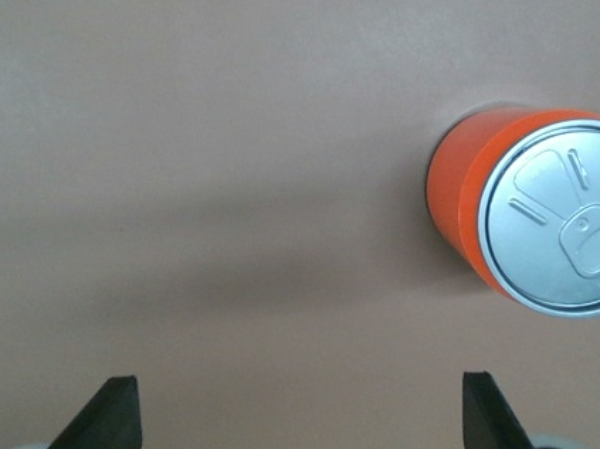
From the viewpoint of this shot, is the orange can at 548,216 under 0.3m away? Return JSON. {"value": false}
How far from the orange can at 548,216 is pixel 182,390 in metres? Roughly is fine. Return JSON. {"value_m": 0.50}
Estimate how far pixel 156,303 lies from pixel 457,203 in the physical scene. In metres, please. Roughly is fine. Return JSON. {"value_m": 0.40}
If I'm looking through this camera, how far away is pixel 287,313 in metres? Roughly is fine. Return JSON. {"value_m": 0.68}
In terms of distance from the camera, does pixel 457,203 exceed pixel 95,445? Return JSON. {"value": true}
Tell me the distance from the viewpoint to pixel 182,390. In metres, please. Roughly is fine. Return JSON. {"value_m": 0.71}
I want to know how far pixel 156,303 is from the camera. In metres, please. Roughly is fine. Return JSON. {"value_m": 0.69}
